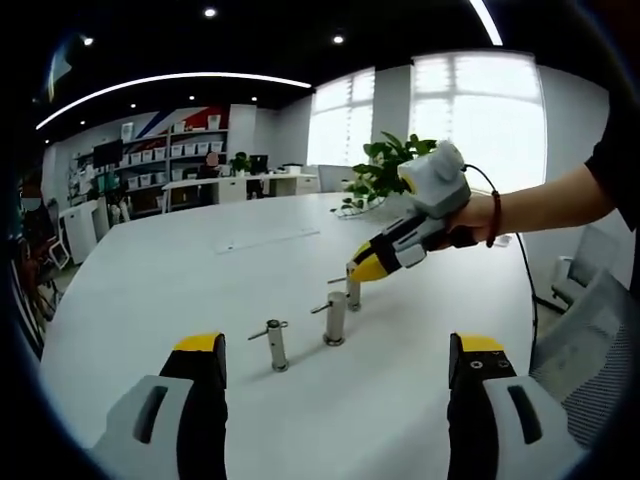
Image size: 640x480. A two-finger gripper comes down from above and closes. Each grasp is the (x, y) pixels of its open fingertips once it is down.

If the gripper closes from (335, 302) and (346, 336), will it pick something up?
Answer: Yes

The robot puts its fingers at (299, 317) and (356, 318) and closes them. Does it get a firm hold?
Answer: Yes

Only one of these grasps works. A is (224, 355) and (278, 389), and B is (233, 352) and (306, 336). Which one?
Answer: B

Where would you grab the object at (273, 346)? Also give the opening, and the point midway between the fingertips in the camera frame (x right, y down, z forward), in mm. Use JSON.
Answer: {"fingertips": [[245, 333], [308, 356]], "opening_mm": 70, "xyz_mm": [-55, 96, 179]}

